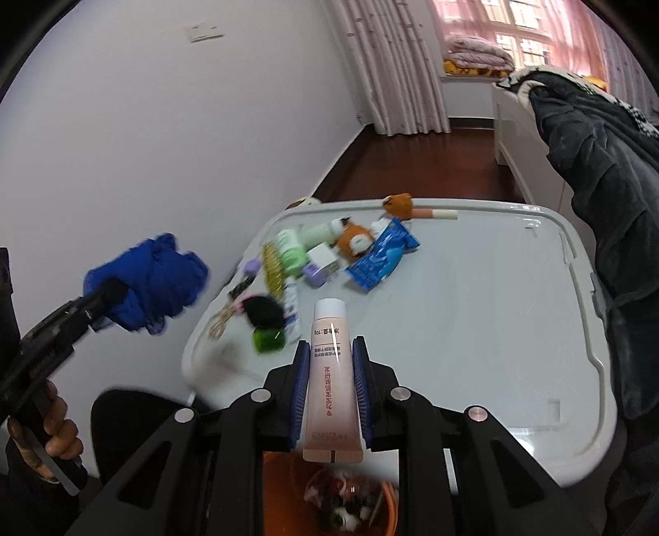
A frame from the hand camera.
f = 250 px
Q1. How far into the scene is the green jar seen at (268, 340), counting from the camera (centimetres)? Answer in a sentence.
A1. The distance between the lens and the green jar seen at (268, 340) is 32.8 centimetres.

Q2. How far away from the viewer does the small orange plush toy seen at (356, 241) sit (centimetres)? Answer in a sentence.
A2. In camera coordinates, the small orange plush toy seen at (356, 241) has a depth of 37.2 centimetres.

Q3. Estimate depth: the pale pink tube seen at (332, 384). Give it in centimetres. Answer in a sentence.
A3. Seen from the camera, the pale pink tube seen at (332, 384) lies at a depth of 10.0 centimetres.

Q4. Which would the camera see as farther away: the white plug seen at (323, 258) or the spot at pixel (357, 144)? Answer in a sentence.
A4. Between the white plug seen at (323, 258) and the spot at pixel (357, 144), the more distant from the lens is the spot at pixel (357, 144).

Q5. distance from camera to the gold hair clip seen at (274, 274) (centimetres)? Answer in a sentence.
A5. The picture puts the gold hair clip seen at (274, 274) at a depth of 37.7 centimetres.

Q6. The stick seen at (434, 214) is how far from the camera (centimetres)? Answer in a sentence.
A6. The stick seen at (434, 214) has a depth from the camera of 38.5 centimetres.

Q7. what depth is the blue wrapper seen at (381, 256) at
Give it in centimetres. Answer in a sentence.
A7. In camera coordinates, the blue wrapper seen at (381, 256) has a depth of 34.3 centimetres.

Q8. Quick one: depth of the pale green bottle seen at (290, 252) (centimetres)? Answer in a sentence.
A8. Looking through the camera, the pale green bottle seen at (290, 252) is about 39.7 centimetres away.

